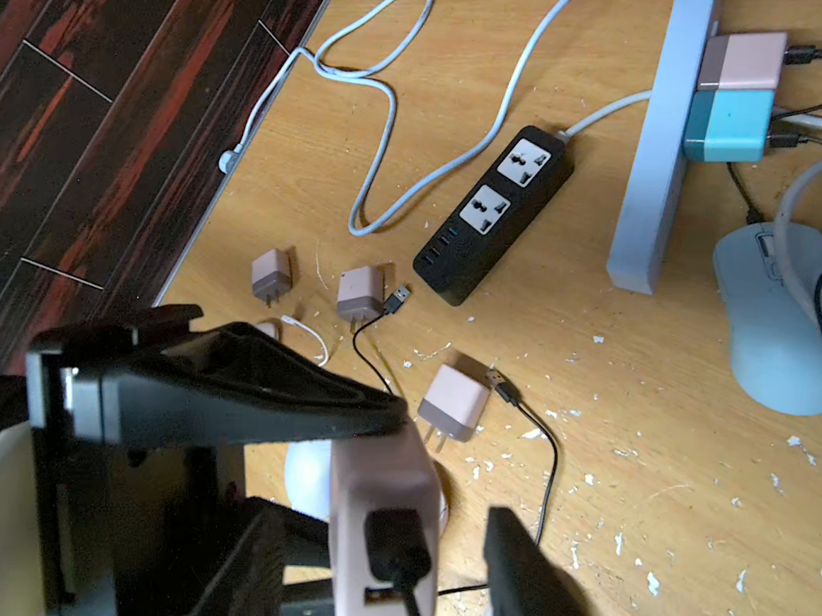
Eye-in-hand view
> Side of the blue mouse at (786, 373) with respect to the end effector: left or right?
Right for the blue mouse at (786, 373).
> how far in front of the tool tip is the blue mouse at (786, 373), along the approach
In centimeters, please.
About 15.5 cm, forward only.
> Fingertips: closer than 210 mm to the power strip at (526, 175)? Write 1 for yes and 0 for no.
0
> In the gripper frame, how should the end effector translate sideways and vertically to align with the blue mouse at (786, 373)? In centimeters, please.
It's 22.8 cm right and 8.4 cm down.
